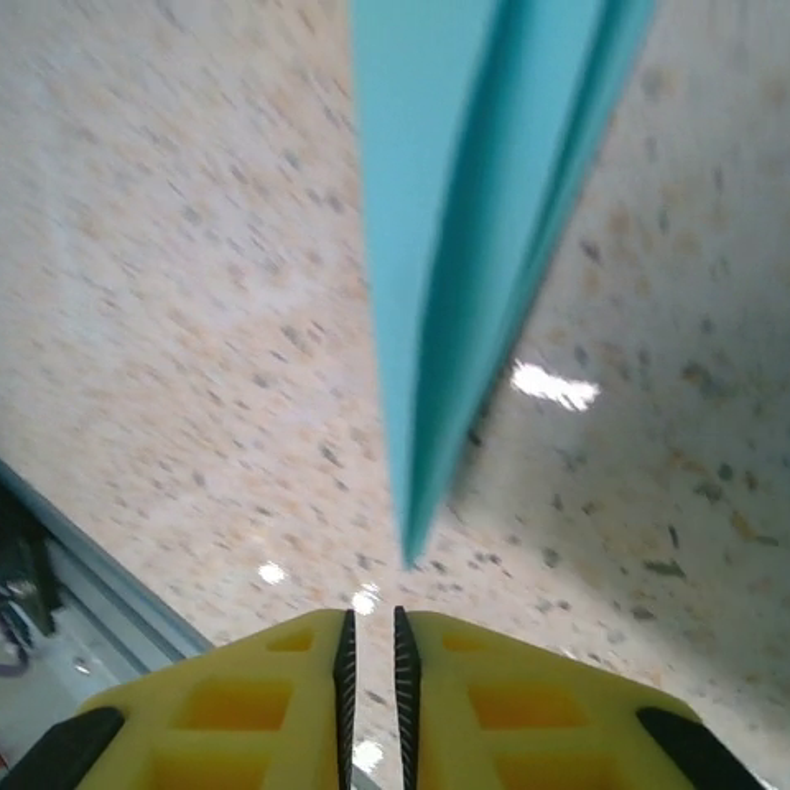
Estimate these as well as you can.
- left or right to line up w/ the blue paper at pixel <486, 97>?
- right
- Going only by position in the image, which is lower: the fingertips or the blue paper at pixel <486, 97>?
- the fingertips
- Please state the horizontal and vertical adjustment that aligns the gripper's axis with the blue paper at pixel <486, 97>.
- 0.6 inches to the right / 2.8 inches up
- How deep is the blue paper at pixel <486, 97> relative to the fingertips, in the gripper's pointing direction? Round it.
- 1 inch
